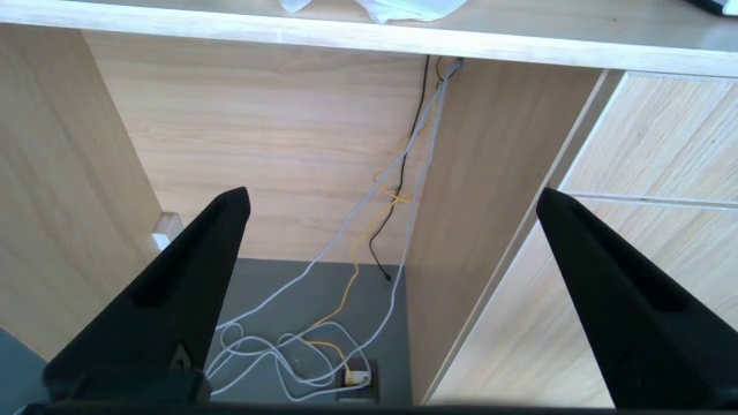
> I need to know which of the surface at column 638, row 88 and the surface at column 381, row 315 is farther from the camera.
the surface at column 381, row 315
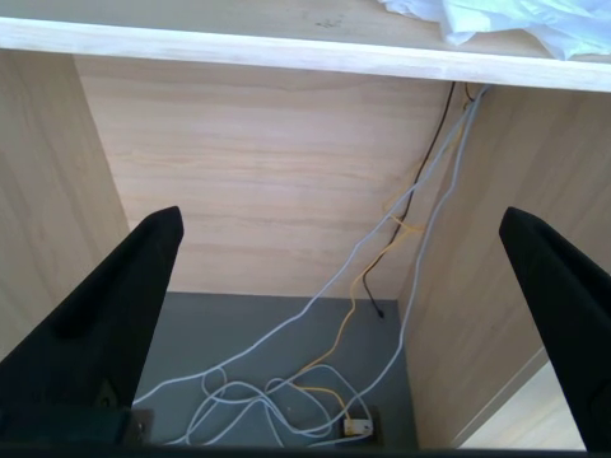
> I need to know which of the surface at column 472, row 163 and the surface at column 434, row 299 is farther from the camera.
the surface at column 434, row 299
